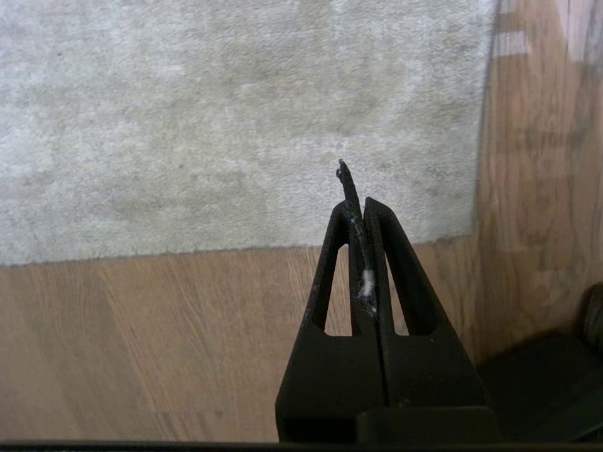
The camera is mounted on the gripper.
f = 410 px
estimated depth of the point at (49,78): 0.448 m.
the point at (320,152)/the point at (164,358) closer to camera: The point at (320,152).
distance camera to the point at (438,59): 0.392 m.
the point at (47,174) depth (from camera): 0.496 m.
